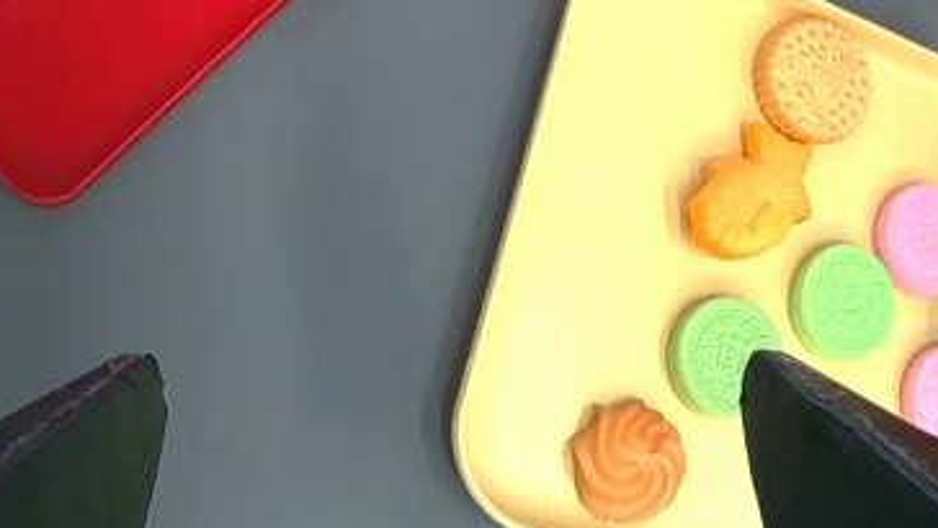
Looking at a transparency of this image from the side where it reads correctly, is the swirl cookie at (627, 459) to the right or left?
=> right
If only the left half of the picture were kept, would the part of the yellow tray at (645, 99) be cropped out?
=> yes
